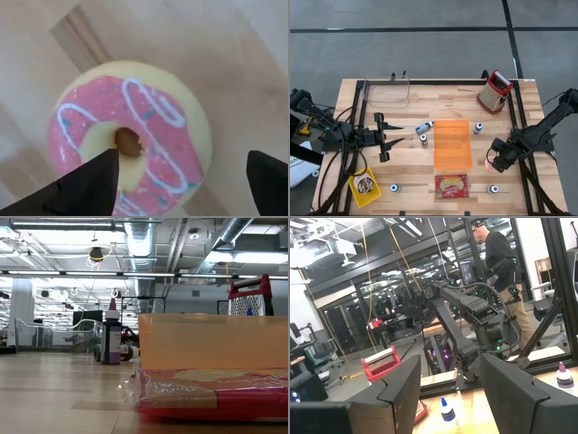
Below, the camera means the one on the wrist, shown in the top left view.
the pink-iced doughnut @ 128,140 lateral displacement relative to the gripper:
Left: 27 mm
end effector approach distance the pink-iced doughnut @ 128,140:
29 mm
